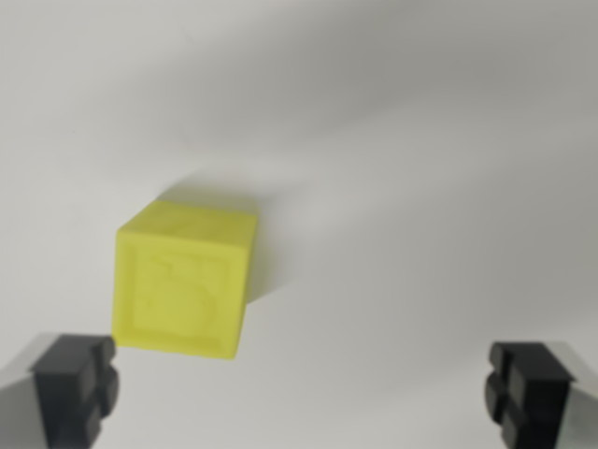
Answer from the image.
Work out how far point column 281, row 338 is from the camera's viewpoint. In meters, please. approximately 0.269 m
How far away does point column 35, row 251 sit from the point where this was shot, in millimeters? approximately 253 mm
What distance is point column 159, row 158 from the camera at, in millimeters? approximately 240 mm
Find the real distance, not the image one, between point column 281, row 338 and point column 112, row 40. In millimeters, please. approximately 175 mm
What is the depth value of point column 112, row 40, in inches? approximately 8.8 in
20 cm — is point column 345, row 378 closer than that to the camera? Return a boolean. false
